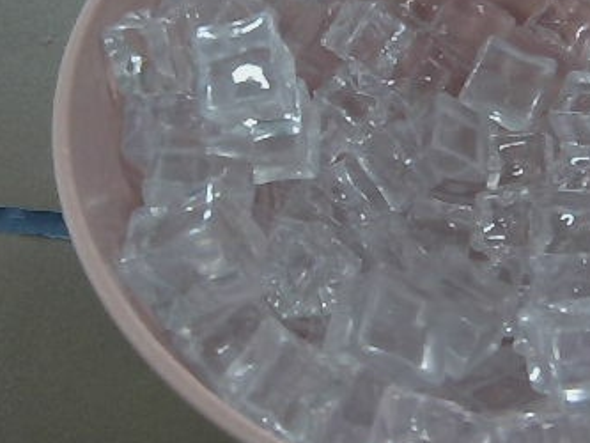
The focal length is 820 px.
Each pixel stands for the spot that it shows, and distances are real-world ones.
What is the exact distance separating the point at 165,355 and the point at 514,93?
0.14 metres

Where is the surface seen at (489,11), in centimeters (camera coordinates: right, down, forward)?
(6.3, -6.8, 25.7)

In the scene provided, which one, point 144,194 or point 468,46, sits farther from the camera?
point 468,46

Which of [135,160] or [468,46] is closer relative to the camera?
[135,160]

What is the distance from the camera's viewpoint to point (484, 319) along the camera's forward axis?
202 mm

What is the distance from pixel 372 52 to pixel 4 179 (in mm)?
139

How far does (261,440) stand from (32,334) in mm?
136

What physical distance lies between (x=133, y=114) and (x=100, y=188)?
0.080 feet

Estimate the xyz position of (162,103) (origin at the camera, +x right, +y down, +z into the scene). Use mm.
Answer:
(-33, -29, 207)

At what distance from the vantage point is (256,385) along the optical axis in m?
0.17

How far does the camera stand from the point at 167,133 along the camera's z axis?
20.5 cm

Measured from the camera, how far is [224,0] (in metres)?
0.22

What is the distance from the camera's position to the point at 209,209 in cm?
19.5

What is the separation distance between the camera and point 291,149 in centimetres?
20.8

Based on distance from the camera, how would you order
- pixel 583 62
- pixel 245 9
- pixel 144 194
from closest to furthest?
1. pixel 144 194
2. pixel 245 9
3. pixel 583 62

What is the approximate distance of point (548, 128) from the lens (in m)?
0.23

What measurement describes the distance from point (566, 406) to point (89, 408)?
0.14 meters

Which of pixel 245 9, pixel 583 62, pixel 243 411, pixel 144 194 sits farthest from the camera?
pixel 583 62

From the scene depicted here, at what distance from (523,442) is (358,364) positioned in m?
0.04

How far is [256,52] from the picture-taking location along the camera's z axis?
210 mm

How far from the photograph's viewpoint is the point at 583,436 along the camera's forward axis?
176mm

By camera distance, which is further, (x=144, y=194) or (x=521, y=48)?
(x=521, y=48)

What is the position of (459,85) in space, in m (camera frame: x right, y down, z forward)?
(0.051, -0.042, 0.248)
